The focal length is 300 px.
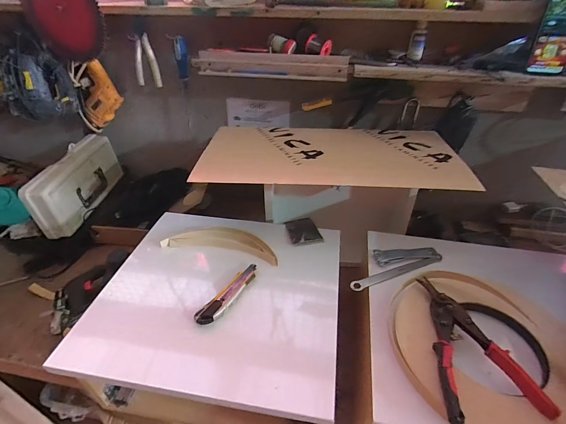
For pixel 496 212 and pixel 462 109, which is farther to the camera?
pixel 496 212

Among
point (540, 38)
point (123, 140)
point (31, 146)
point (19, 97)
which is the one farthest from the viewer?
point (31, 146)

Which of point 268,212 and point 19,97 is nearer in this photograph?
point 268,212

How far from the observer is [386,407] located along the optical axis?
43.0cm

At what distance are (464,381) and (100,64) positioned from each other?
122.0 centimetres

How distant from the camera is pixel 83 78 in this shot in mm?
1000

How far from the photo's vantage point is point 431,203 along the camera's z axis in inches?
42.03

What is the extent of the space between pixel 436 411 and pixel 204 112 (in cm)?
100.5

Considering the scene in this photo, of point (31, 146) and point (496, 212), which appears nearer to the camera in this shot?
point (496, 212)

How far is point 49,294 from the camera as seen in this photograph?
838mm

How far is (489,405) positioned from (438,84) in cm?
83.1

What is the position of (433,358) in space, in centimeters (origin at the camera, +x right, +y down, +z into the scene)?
(22.3, 21.7, 45.1)

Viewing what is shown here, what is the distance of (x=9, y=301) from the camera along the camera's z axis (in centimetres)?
85.0

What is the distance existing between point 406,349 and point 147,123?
1.098m

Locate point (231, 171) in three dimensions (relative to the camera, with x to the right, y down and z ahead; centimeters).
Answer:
(-11.4, -9.1, 68.2)

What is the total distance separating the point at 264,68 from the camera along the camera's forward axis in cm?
86.0

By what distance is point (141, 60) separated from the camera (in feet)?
3.107

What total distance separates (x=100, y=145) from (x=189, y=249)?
0.641 metres

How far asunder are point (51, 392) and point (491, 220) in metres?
1.646

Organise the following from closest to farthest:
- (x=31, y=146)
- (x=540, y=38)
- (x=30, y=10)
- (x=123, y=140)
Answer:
(x=540, y=38), (x=30, y=10), (x=123, y=140), (x=31, y=146)

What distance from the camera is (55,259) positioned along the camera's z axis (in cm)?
99.3

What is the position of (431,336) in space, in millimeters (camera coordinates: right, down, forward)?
(239, 200, 489)

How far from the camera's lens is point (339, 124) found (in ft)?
3.224
